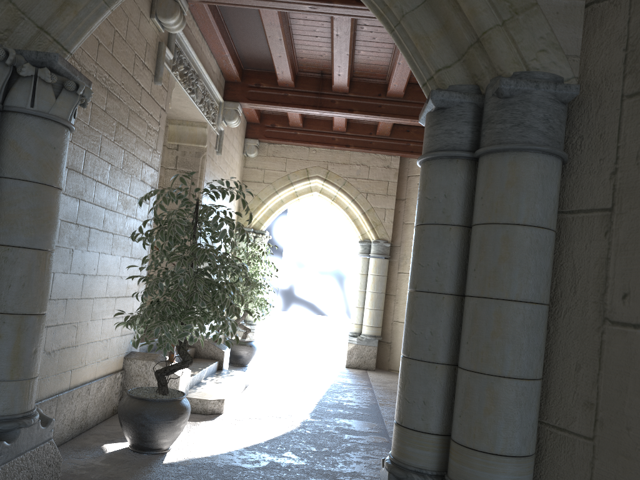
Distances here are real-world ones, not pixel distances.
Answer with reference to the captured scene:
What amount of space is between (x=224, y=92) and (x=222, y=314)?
3.60 meters

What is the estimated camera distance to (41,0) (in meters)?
1.94

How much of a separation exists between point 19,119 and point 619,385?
2094 mm

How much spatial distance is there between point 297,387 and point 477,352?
13.5 feet

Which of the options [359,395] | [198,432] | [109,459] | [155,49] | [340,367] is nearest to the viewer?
[109,459]

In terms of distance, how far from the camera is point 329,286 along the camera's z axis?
9390 millimetres

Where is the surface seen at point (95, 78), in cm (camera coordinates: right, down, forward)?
(-124, -103, 305)

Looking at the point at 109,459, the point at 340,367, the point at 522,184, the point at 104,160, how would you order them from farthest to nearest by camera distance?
the point at 340,367 → the point at 104,160 → the point at 109,459 → the point at 522,184

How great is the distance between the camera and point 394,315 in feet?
25.0

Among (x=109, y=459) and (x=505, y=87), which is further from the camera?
(x=109, y=459)

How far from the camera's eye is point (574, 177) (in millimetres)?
1778

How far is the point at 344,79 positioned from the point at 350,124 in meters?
1.88

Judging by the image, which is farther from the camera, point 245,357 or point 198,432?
point 245,357

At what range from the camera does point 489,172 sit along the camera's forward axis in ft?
5.75

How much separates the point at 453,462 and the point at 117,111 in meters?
2.81

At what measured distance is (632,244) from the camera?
1576 millimetres

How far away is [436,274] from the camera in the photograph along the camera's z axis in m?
1.86

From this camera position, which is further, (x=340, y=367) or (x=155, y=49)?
(x=340, y=367)

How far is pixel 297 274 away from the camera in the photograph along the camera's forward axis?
942cm

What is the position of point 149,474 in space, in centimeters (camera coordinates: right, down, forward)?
(-86, 105, 279)

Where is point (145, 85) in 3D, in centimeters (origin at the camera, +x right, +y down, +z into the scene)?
(-119, -124, 379)

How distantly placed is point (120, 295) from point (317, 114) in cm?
332

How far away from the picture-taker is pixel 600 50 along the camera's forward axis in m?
1.75
